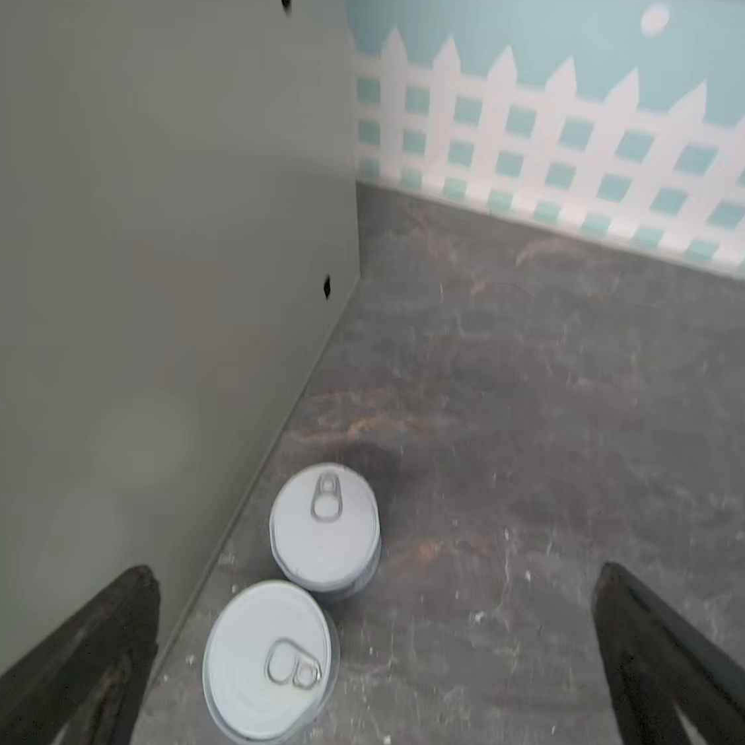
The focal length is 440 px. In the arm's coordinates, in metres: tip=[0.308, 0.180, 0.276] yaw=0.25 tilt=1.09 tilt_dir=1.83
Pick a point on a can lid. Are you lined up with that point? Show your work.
Can lid: at (327, 535)
Going straight down, the gripper lands at: (377, 656)
Offset right in the picture ≈ -0.033 m
Offset up in the picture ≈ 0.061 m
Picture right, in the arm's axes = (cos(yaw), sin(yaw)) = (cos(0.25), sin(0.25)) = (0.969, 0.247)
Picture up, in the arm's axes = (-sin(yaw), cos(yaw)) = (-0.247, 0.969)
Move = offset right * picture right + offset up * picture up = -0.033 * (0.969, 0.247) + 0.061 * (-0.247, 0.969) = (-0.047, 0.051) m
Target = tip + move = (0.308, 0.180) + (-0.047, 0.051) = (0.261, 0.231) m
Distance to move = sqrt((-0.047)^2 + 0.051^2) = 0.069 m
Lined up (within 0.02 m)? 0.069 >= 0.02, so no
